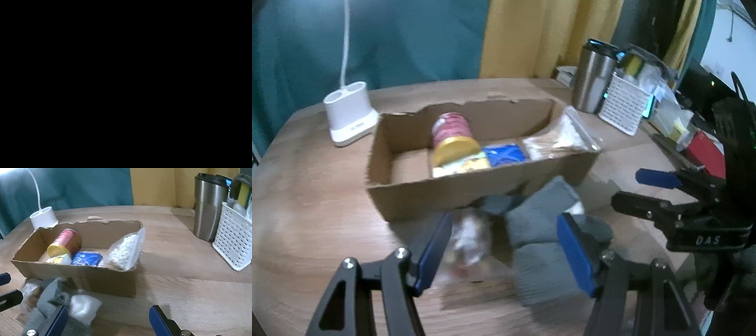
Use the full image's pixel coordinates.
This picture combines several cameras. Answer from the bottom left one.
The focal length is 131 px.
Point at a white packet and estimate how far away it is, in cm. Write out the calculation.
Pixel: (84, 308)
Edge pixels: (70, 301), (96, 314)
Size in the image = sqrt((96 - 70)^2 + (314 - 301)^2) = 29 px
Real size ≈ 4.0 cm
Distance from the camera = focal length * real size / size in the image = 131 * 4.0 / 29 = 18.1 cm
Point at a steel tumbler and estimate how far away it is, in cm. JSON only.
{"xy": [209, 207], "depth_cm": 19.2}
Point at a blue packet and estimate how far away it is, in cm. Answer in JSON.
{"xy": [87, 259], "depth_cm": 24.3}
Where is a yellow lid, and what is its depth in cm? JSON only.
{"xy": [56, 251], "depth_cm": 24.0}
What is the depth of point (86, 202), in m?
0.496
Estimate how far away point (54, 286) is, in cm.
15.3
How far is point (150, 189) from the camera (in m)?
0.379
